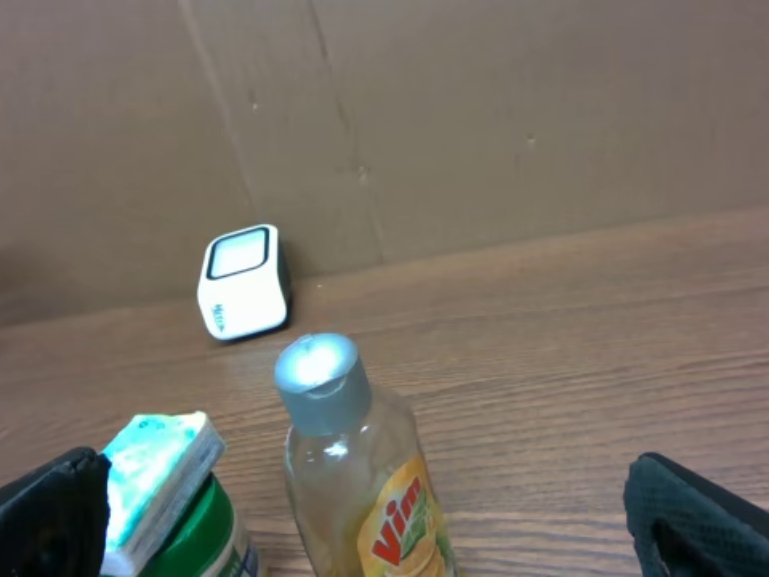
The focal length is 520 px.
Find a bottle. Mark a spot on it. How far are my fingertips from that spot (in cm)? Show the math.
Where the fingertips would meet: pixel (377, 477), depth ≈ 9.5 cm
Bottle: pixel (359, 486), depth ≈ 18.6 cm
Forward = object depth - fingertip depth = 18.6 - 9.5 = 9.1 cm
Right of the fingertips ≈ -0.6 cm
Down from the fingertips ≈ 3.7 cm
Distance = sqrt(forward^2 + right^2 + down^2) = sqrt(9.1^2 + (-0.6)^2 + 3.7^2) = 9.8 cm
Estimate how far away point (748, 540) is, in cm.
6.5
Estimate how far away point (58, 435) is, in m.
0.49
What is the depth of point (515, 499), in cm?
30.1
